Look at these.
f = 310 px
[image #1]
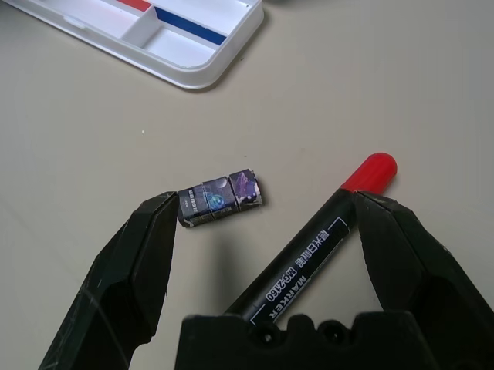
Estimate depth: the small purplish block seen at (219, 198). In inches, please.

Roughly 5.9 inches.

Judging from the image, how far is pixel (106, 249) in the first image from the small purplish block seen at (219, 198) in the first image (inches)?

Roughly 2.8 inches.

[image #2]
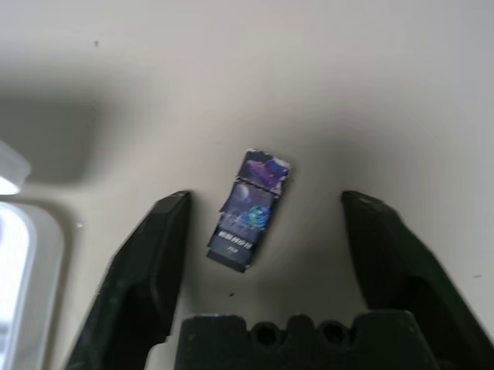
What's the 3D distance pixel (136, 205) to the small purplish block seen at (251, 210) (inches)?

Roughly 1.9 inches.

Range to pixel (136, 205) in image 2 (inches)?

Roughly 4.8 inches.

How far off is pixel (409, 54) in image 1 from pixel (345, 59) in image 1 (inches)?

Roughly 1.6 inches.

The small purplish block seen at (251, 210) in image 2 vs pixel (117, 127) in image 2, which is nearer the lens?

The small purplish block seen at (251, 210) in image 2.

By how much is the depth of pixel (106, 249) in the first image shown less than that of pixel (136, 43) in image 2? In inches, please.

2.0 inches.

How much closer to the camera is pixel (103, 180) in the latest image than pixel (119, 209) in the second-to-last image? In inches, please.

1.6 inches.

